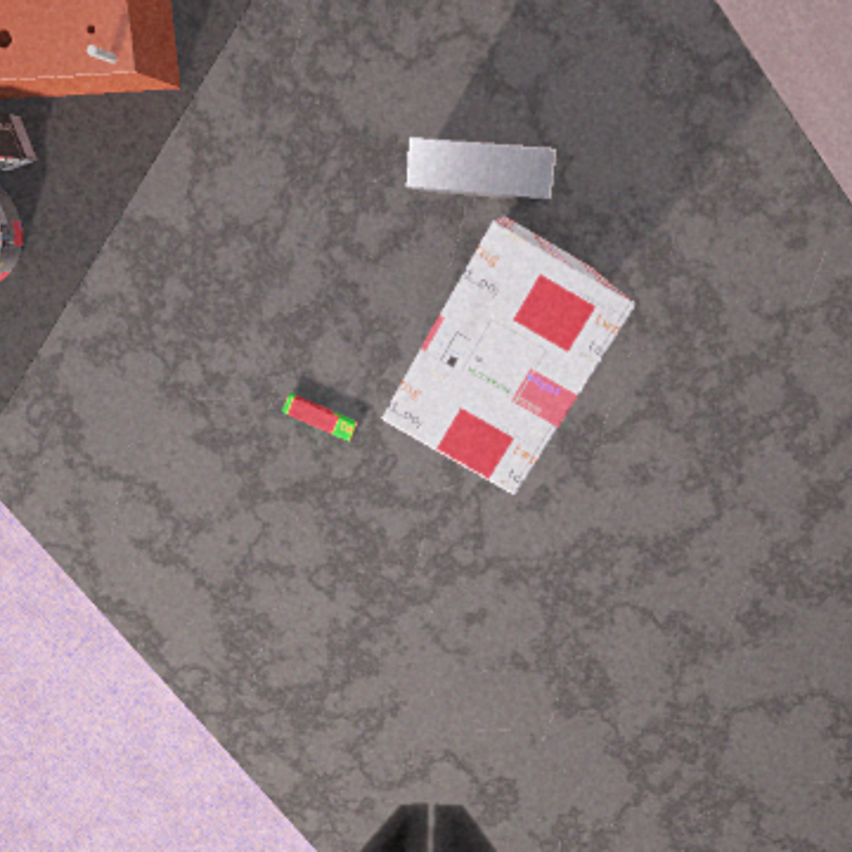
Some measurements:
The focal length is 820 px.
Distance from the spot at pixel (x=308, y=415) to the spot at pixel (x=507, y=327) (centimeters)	29.0
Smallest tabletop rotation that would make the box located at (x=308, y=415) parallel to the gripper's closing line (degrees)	23
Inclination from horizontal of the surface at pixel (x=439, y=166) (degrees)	0
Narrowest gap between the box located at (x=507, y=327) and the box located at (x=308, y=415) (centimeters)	8.6
